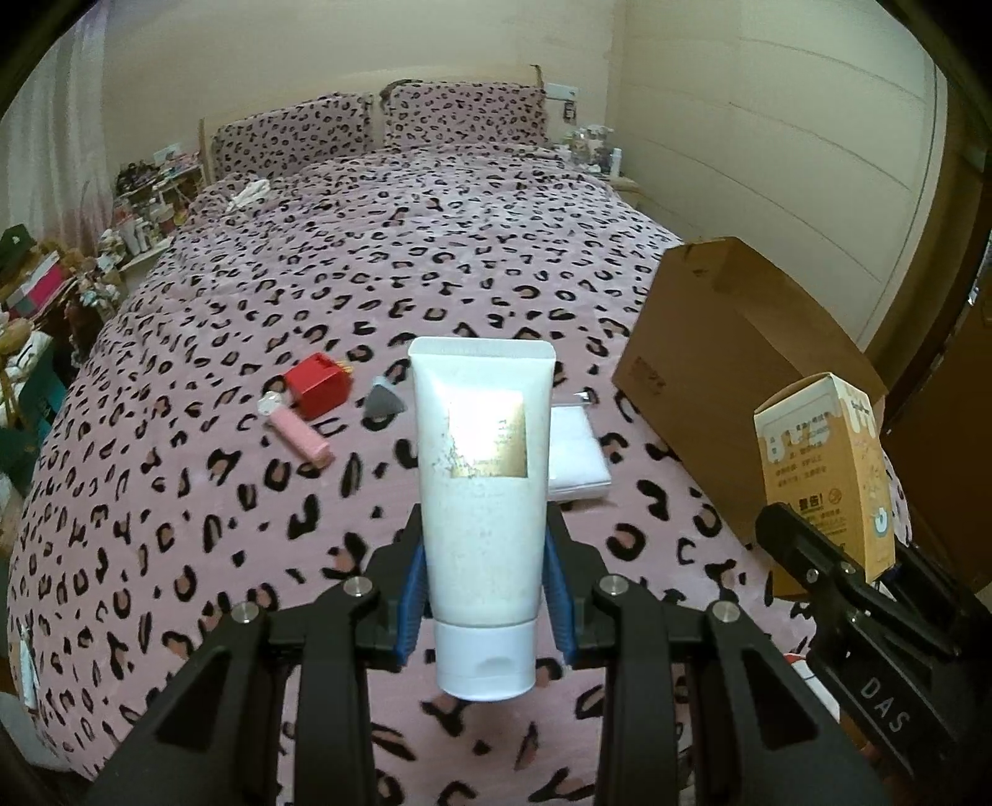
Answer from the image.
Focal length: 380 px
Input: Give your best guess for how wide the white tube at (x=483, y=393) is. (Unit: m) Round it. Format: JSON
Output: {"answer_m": 0.03}
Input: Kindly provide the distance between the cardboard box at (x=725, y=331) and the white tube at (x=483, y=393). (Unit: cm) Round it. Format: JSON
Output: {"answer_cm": 23}
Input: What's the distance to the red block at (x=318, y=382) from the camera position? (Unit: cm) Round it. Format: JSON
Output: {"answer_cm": 35}
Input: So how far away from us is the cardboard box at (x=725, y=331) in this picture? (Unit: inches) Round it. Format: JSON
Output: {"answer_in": 9}
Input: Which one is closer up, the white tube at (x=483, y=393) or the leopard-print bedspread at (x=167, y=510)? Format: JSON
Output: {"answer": "white tube"}
